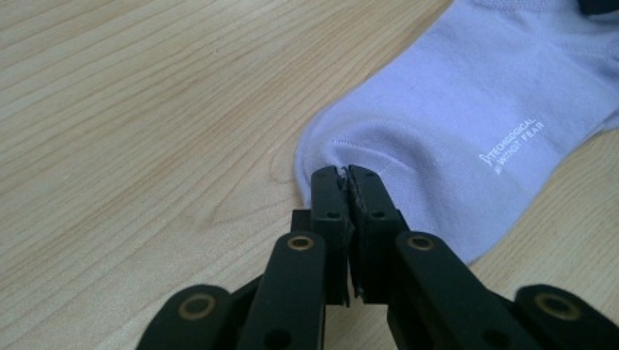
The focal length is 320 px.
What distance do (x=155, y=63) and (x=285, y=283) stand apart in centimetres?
12.7

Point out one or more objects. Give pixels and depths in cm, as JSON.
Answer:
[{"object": "sock", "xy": [469, 110], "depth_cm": 12.9}]

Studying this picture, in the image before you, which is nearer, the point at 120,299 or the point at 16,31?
the point at 120,299

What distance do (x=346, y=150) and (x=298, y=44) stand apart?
0.240 ft

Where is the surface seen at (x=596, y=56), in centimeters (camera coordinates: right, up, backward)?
(13.1, 5.5, -14.4)

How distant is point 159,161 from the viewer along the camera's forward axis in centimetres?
12.6

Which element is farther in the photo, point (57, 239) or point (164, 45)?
point (164, 45)

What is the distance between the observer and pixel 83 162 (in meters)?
0.123

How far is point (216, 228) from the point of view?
0.118 metres

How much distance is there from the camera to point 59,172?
121mm

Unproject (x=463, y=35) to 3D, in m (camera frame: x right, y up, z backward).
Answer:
(0.070, 0.064, -0.144)

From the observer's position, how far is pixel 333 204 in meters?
0.080

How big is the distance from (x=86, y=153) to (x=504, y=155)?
0.161 metres

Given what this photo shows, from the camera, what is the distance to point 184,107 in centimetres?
13.5

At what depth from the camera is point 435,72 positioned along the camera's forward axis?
138 millimetres

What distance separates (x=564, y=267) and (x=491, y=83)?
8.0 cm

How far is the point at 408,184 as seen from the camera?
0.347 feet
